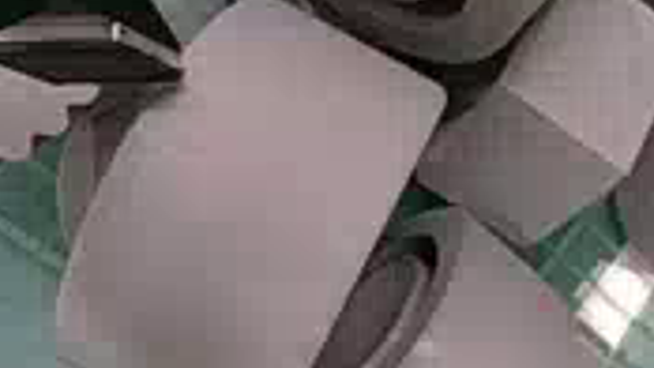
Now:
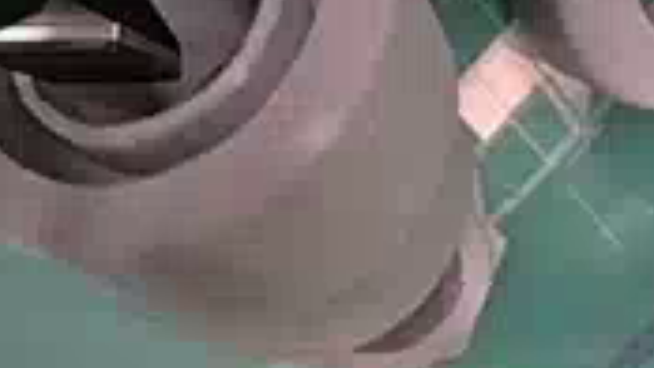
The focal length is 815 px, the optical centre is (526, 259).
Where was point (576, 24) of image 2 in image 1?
out of view
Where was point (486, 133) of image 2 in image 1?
[615, 340]
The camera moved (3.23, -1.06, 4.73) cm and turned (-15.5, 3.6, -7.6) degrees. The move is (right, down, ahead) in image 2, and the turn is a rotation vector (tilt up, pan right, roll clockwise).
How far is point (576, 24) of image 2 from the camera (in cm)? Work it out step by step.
Same point in image 1: out of view, so can't triangulate
Depth by eye ≈ 25.1 cm
